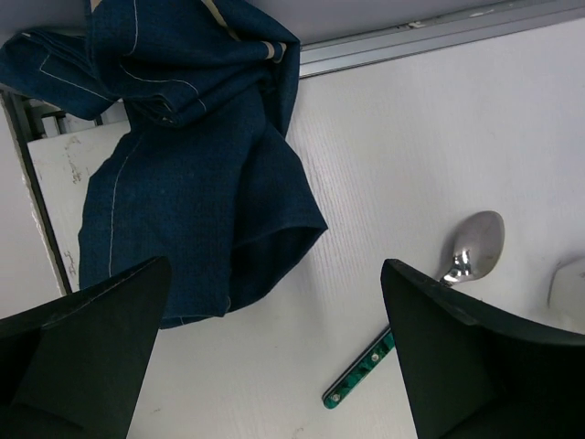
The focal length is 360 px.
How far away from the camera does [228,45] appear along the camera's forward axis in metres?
0.200

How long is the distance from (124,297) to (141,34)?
12.1 centimetres

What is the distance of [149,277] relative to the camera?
0.427ft

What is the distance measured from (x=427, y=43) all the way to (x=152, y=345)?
0.964 feet

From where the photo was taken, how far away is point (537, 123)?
292mm

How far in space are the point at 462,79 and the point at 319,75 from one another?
116 mm

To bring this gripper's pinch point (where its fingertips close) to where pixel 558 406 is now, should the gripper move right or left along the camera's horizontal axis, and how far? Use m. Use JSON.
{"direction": "right", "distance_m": 0.049}

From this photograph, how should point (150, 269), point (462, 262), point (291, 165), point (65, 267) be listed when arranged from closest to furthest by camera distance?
point (150, 269), point (291, 165), point (65, 267), point (462, 262)

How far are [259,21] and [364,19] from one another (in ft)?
0.346

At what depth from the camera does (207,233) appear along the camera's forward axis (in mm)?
192

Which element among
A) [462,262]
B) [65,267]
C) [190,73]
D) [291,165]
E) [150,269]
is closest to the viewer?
[150,269]

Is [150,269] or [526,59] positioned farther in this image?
[526,59]

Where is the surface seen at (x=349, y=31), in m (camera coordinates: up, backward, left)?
(0.153, -0.279, -0.048)

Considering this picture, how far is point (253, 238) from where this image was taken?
0.693ft

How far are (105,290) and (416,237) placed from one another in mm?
244

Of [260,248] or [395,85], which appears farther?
[395,85]

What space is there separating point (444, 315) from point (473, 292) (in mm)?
240

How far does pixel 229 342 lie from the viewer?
0.284m

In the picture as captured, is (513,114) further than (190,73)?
Yes

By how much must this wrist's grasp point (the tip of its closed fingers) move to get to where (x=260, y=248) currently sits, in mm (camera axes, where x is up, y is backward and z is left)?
(2, -79, 13)

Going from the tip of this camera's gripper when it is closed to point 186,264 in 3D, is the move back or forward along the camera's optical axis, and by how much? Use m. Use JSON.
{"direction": "forward", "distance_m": 0.043}

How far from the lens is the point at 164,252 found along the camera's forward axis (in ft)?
0.634

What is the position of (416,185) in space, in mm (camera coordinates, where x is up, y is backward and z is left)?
(32, -287, -102)

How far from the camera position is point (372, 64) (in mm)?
280

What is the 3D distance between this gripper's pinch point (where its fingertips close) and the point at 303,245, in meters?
0.067

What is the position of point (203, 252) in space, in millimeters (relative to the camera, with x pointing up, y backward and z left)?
(-15, -193, 46)

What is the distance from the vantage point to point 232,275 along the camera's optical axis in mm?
235
